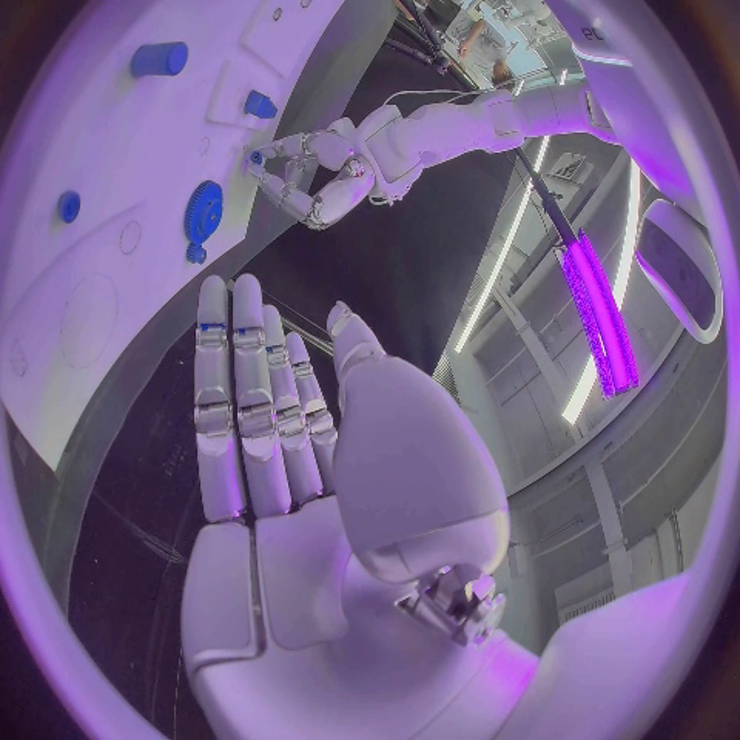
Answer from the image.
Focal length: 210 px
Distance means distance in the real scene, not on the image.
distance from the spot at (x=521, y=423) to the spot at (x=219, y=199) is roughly 2894mm
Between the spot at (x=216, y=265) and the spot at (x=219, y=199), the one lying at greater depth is the spot at (x=216, y=265).
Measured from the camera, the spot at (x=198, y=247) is 181mm away.
